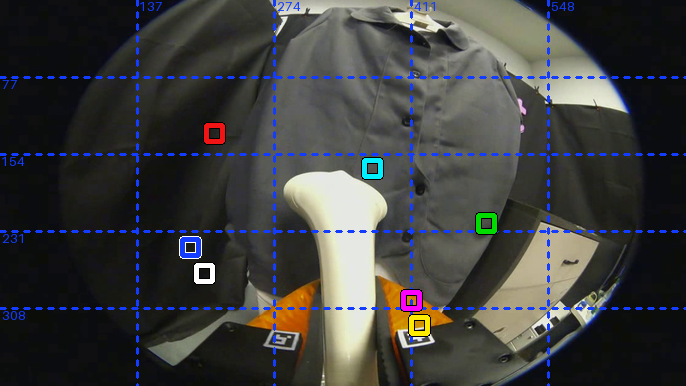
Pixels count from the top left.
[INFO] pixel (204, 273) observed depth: 75.6 cm
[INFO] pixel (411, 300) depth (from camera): 10.0 cm
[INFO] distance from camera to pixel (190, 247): 68.1 cm
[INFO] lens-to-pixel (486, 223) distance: 27.1 cm
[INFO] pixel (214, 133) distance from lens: 68.3 cm
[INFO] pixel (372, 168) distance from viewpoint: 26.5 cm
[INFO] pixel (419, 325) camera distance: 7.3 cm
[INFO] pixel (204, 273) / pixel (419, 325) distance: 107.1 cm
